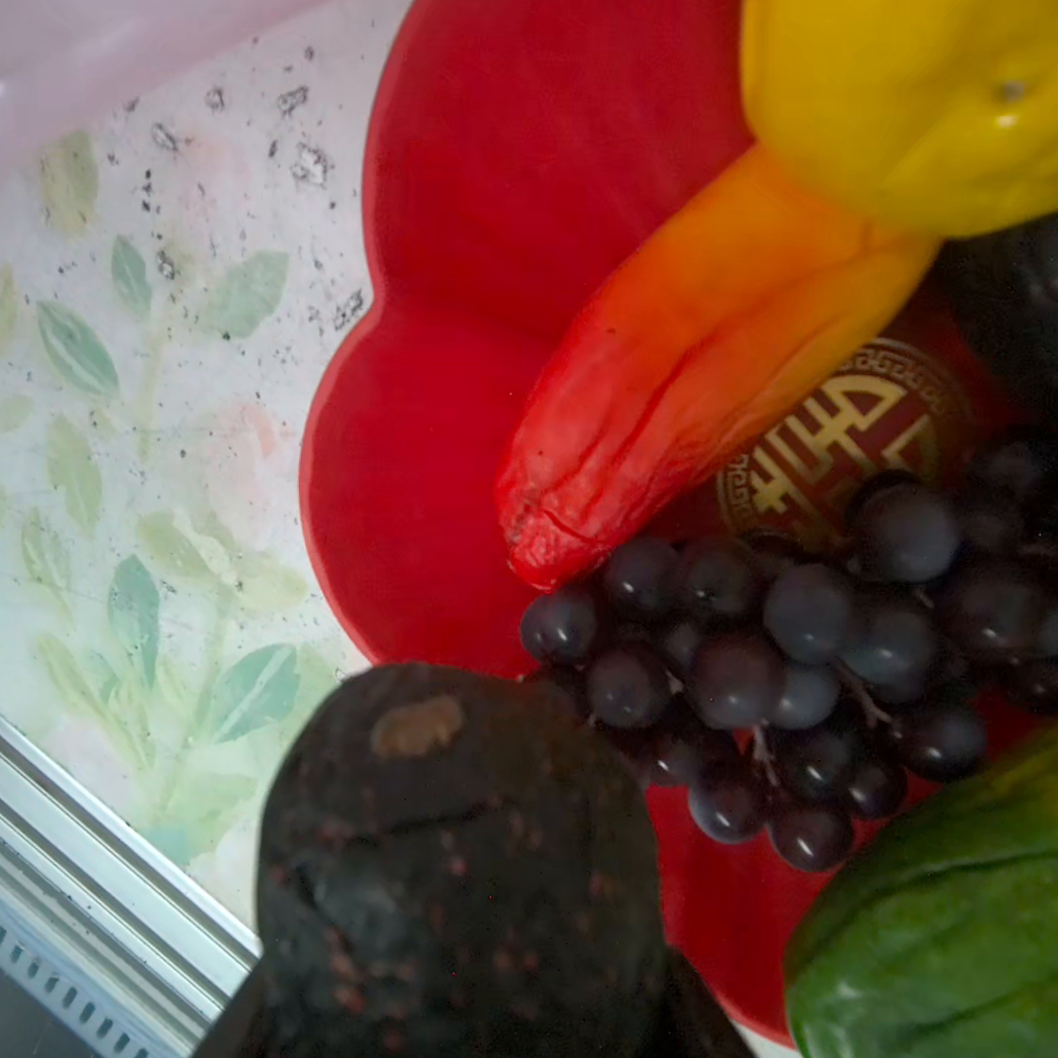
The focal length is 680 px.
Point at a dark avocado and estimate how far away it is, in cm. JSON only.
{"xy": [385, 971], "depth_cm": 6.3}
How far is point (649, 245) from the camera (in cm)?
13.9
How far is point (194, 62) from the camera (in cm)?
18.8
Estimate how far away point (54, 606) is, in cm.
26.0
